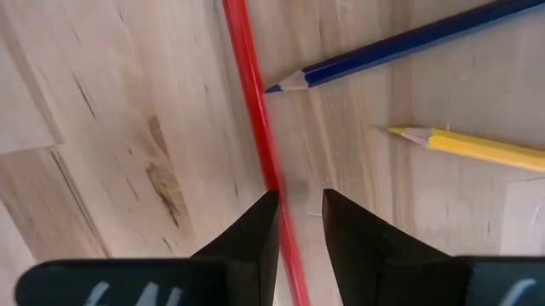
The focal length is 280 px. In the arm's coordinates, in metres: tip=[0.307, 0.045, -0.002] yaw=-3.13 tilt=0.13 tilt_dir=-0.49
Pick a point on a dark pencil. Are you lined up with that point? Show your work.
Dark pencil: at (415, 41)
Spot straight below the gripper: (304, 190)
Error right in the image ≈ 0.036 m
Error up in the image ≈ 0.060 m
Image right, in the arm's axes = (cos(yaw), sin(yaw)) = (cos(-3.13), sin(-3.13)) = (-1.000, -0.012)
Image up, in the arm's axes = (-sin(yaw), cos(yaw)) = (0.012, -1.000)
Move = error right × image right + error up × image up = 0.036 × (-1.000, -0.012) + 0.060 × (0.012, -1.000) = (-0.035, -0.060) m
New position = tip + move = (0.307, 0.045) + (-0.035, -0.060) = (0.272, -0.015) m
Length of the move = √((-0.035)² + (-0.060)²) = 0.069 m
Lined up (within 0.02 m)? 0.069 ≥ 0.02, so no
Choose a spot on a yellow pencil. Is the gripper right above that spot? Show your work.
Yellow pencil: at (438, 139)
Spot straight below the gripper: (304, 190)
Error right in the image ≈ 0.049 m
Error up in the image ≈ 0.024 m
Image right, in the arm's axes = (cos(yaw), sin(yaw)) = (cos(-3.13), sin(-3.13)) = (-1.000, -0.012)
Image up, in the arm's axes = (-sin(yaw), cos(yaw)) = (0.012, -1.000)
Move = error right × image right + error up × image up = 0.049 × (-1.000, -0.012) + 0.024 × (0.012, -1.000) = (-0.049, -0.025) m
New position = tip + move = (0.307, 0.045) + (-0.049, -0.025) = (0.258, 0.020) m
Length of the move = √((-0.049)² + (-0.025)²) = 0.055 m
Lined up (within 0.02 m)? 0.055 ≥ 0.02, so no
